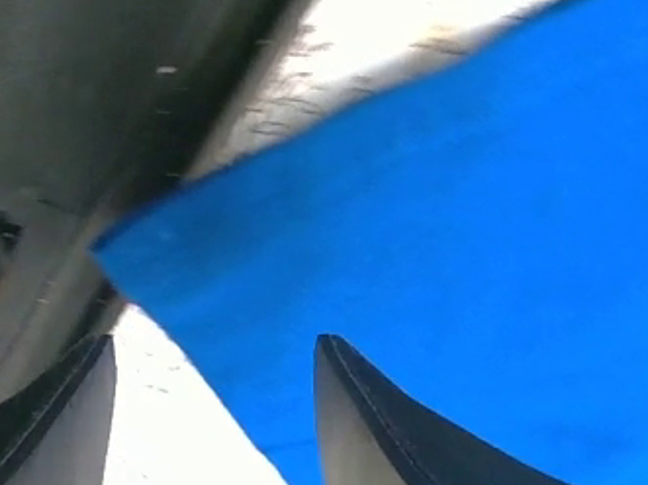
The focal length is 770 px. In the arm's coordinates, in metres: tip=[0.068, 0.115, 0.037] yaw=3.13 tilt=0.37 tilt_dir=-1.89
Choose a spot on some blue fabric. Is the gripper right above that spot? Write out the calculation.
Blue fabric: at (578, 233)
Where the gripper would land: (200, 284)
Error right in the image ≈ 0.086 m
Error up in the image ≈ 0.009 m
Image right, in the arm's axes = (cos(yaw), sin(yaw)) = (cos(3.13), sin(3.13)) = (-1.000, 0.012)
Image up, in the arm's axes = (-sin(yaw), cos(yaw)) = (-0.012, -1.000)
Move = error right * image right + error up * image up = 0.086 * (-1.000, 0.012) + 0.009 * (-0.012, -1.000) = (-0.086, -0.008) m
Target = tip + move = (0.068, 0.115) + (-0.086, -0.008) = (-0.018, 0.107) m
Distance to move = sqrt((-0.086)^2 + (-0.008)^2) = 0.086 m
Lined up (within 0.02 m)? 0.086 >= 0.02, so no
